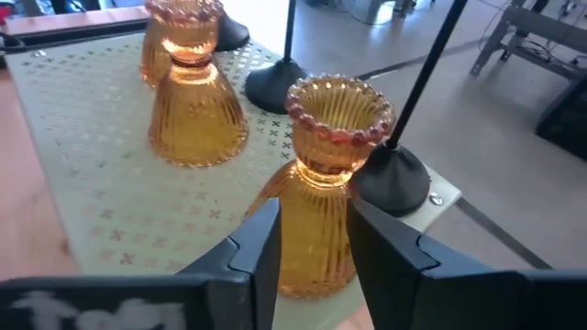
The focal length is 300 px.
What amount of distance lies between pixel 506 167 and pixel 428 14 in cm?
255.3

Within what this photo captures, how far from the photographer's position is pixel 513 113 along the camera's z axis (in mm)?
2224

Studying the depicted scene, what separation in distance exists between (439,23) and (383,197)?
12.856 ft

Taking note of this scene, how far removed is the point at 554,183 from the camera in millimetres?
1725

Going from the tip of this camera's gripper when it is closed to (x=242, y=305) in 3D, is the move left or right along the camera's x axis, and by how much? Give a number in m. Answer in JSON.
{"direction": "left", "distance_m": 0.019}

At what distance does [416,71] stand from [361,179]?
264.6 centimetres

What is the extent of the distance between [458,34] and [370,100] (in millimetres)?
3700

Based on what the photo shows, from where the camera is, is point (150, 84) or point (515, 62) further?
point (515, 62)

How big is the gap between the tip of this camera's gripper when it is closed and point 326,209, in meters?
0.010

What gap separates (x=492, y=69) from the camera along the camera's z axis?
8.849ft

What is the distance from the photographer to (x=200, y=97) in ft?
0.594

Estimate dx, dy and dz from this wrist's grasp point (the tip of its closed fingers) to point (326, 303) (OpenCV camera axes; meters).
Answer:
(0.006, 0.050, 0.036)

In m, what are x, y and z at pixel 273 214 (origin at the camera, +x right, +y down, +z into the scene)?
(-0.005, 0.015, 0.089)

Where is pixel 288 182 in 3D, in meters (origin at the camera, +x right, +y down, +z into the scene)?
(-0.002, 0.008, 0.123)

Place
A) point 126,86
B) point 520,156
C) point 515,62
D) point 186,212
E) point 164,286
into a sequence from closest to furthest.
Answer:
point 164,286 → point 186,212 → point 126,86 → point 520,156 → point 515,62

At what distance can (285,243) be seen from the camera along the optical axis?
0.129m

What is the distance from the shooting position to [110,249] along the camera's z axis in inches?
5.91

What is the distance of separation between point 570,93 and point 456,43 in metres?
1.339

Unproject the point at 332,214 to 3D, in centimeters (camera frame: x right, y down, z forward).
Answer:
(1.6, 2.1, 12.0)

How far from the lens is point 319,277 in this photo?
13.2 cm

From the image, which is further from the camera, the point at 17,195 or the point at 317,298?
the point at 17,195

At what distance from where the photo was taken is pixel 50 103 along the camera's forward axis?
0.718 feet

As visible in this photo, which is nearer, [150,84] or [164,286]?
[164,286]

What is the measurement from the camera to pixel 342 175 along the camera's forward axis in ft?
0.356

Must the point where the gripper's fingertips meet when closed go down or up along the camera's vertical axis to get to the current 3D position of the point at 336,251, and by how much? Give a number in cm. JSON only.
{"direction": "down", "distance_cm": 1.9}

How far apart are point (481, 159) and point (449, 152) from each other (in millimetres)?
199

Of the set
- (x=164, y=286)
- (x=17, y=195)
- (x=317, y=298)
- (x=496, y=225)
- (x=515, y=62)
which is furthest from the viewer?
(x=515, y=62)
